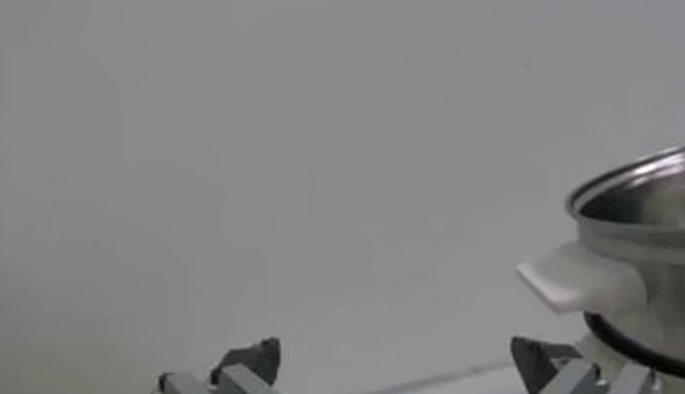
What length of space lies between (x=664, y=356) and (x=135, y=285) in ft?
1.90

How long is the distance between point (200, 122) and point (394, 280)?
0.28m

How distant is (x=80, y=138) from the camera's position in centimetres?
67.3

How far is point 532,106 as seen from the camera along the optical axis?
2.049 ft

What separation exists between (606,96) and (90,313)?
64.2 centimetres

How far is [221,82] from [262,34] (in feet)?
0.23

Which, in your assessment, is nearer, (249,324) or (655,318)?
(655,318)

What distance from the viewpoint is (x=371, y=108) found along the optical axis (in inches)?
25.17

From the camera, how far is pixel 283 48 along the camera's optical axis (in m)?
0.64

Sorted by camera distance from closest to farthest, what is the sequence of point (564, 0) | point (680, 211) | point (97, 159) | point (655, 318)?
point (655, 318)
point (680, 211)
point (564, 0)
point (97, 159)

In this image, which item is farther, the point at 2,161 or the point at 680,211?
the point at 2,161

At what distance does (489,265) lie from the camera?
2.135 ft

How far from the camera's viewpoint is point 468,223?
64.7 centimetres

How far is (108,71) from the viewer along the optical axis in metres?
0.66

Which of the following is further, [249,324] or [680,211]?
[249,324]

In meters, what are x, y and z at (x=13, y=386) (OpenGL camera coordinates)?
(-0.406, -0.233, -0.723)

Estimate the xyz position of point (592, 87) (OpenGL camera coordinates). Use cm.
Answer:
(27.0, 11.8, -61.7)

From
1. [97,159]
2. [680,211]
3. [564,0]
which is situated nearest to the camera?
[680,211]

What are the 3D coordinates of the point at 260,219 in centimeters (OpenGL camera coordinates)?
(-9.3, -2.6, -66.7)

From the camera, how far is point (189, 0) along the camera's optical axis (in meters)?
0.64

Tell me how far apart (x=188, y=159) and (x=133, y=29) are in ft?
0.50

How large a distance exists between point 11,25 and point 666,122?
0.73 m

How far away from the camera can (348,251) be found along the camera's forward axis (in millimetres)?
663
